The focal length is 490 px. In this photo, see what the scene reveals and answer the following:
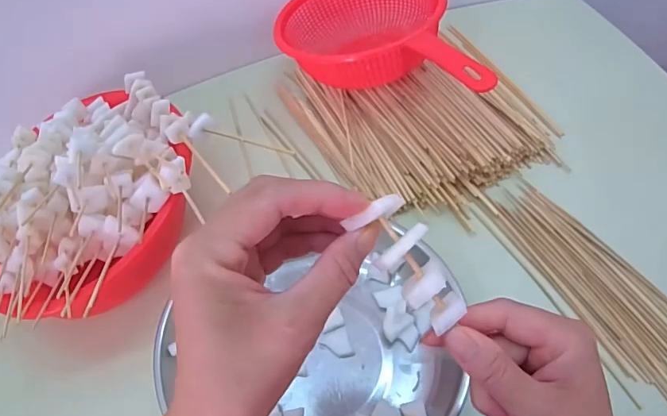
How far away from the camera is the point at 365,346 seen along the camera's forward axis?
15.24 inches

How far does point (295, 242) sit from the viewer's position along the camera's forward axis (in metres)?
0.240

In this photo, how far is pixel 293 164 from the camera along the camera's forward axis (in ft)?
1.653

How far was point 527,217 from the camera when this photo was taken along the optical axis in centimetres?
44.3

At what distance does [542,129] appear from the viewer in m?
0.505

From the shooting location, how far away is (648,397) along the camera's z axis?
326 mm

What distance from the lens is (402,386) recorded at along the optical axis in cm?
36.2

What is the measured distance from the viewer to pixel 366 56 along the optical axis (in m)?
0.473

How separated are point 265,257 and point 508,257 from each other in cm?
26.8

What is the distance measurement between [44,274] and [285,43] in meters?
0.332

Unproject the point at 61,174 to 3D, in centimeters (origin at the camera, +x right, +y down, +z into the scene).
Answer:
(-20.7, -3.0, 33.1)

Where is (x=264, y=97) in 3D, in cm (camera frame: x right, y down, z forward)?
(-8.4, -13.4, 57.7)

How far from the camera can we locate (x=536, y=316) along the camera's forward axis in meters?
0.218

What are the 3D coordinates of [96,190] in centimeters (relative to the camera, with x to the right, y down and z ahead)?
(-19.7, -1.9, 37.4)
